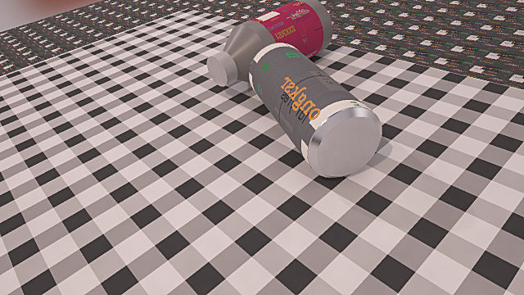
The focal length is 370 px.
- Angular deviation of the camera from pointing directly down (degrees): 53
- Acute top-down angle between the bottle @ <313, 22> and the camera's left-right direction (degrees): 43
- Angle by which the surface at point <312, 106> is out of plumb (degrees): 60
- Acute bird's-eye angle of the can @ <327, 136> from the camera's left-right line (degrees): 71
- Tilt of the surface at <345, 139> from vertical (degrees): 0
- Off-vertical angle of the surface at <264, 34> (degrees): 50
